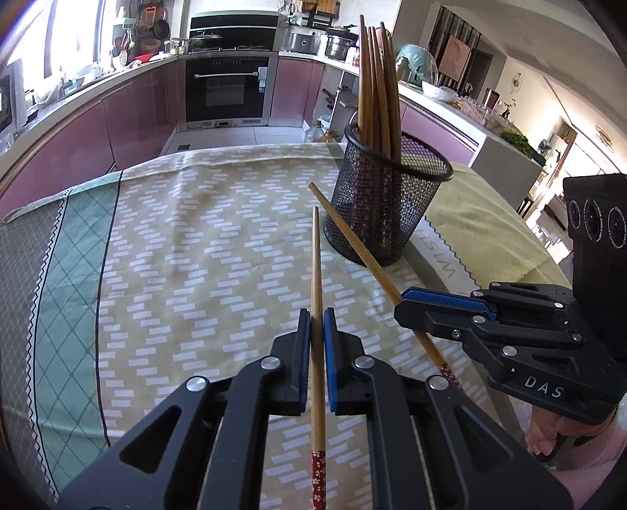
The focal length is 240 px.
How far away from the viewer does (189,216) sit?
19.7 centimetres

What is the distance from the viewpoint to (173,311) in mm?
141

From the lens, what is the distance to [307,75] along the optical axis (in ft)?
5.836

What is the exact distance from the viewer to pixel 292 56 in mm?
1584

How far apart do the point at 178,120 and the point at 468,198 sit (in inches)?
92.40

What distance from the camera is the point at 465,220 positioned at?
0.952ft

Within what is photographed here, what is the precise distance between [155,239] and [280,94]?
7.393 feet

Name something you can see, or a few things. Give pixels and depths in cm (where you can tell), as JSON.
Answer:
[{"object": "patterned tablecloth", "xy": [188, 251], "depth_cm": 17.6}, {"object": "black mesh holder", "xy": [386, 204]}]

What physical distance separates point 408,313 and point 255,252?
0.405 ft

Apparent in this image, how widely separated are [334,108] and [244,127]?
0.987 meters

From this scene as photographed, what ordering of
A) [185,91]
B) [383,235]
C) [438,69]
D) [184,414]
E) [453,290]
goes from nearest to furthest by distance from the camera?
1. [184,414]
2. [383,235]
3. [453,290]
4. [185,91]
5. [438,69]

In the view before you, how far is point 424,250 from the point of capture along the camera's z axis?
232 mm

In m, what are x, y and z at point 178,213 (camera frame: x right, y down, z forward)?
(-0.125, -0.037, 0.193)

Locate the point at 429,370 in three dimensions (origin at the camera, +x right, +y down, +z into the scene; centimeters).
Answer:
(8.4, 8.6, 14.8)

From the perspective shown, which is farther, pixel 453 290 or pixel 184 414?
pixel 453 290

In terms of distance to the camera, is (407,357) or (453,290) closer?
(407,357)

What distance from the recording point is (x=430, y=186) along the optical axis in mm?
145

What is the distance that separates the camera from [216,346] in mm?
135
